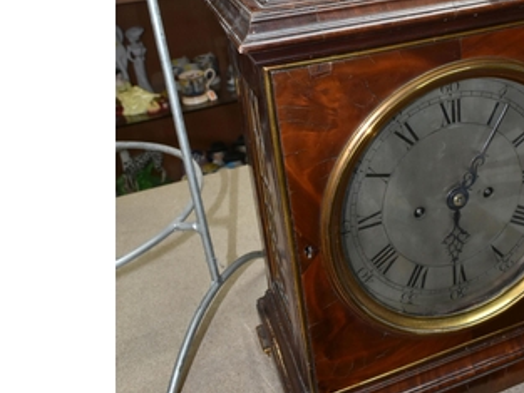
> Looking at this photo, what's the depth of the brass bezel? Use a full sentence.
The distance from the camera to the brass bezel is 620 millimetres.
> I need to know which is nearer the camera, the figurine on shelf at (138,57) or the clock dial chapter ring. Use a full sentence.
Of the figurine on shelf at (138,57) and the clock dial chapter ring, the one in front from the camera's view is the clock dial chapter ring.
> Give an estimate of the distance between the clock dial chapter ring at (456,196) and the brass bezel at (367,137). Use a full sentence.
distance from the clock dial chapter ring at (456,196) to the brass bezel at (367,137) is roughly 91 millimetres
